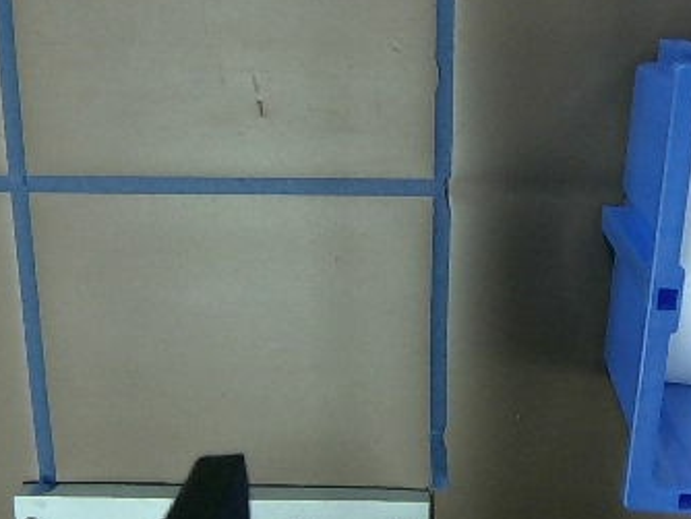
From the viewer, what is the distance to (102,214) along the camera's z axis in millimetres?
559

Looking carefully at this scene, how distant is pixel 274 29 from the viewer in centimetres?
51.4

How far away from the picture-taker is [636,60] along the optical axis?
0.496m

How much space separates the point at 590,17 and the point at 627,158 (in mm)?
78

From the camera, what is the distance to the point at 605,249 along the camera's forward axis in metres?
0.533

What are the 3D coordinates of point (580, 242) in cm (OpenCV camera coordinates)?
(13.3, -0.9, 53.3)

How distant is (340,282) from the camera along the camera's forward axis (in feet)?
1.825

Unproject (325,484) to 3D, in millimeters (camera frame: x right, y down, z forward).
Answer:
(-11, 136, 600)

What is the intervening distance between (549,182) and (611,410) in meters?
0.144

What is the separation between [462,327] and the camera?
55.7 cm

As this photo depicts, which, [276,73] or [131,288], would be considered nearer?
[276,73]

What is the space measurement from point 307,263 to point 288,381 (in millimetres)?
74

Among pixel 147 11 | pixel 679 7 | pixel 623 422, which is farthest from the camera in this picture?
pixel 623 422

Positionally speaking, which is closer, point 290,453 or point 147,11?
point 147,11

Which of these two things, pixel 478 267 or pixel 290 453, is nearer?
pixel 478 267

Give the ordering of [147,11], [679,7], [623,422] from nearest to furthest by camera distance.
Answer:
[679,7]
[147,11]
[623,422]

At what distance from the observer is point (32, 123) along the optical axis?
0.546 m

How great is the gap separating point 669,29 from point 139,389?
1.209 feet

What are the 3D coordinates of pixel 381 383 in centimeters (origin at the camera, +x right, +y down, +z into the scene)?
(2.2, 7.3, 57.4)

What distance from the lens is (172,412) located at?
0.595 meters

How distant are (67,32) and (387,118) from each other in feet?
0.588

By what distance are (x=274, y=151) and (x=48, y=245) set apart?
0.142 metres

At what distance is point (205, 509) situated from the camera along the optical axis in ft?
0.428
